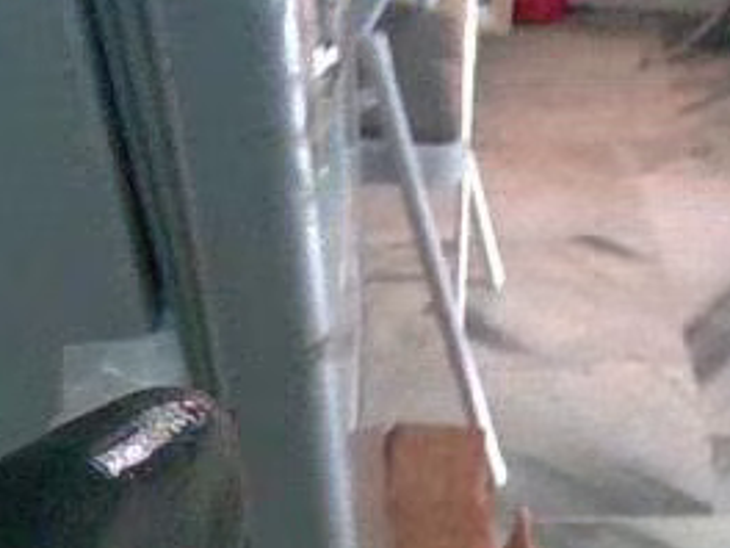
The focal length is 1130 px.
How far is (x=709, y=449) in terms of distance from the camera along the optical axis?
4.019 ft

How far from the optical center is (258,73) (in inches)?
9.81

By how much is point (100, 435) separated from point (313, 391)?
214mm

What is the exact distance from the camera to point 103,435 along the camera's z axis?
87mm

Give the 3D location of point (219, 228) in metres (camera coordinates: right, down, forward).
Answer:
(-0.033, -0.010, 0.270)

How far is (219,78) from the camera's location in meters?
0.25

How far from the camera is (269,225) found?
10.66 inches

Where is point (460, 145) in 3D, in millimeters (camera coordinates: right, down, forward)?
(88, -115, 1029)

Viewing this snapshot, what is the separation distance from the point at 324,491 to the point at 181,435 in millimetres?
229

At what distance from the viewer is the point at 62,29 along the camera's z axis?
0.24 meters

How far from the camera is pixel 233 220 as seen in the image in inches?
10.59

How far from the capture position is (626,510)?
1.15 m

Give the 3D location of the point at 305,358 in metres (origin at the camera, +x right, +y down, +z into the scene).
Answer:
(-0.015, 0.022, 0.293)

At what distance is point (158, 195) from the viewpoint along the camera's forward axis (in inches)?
10.40
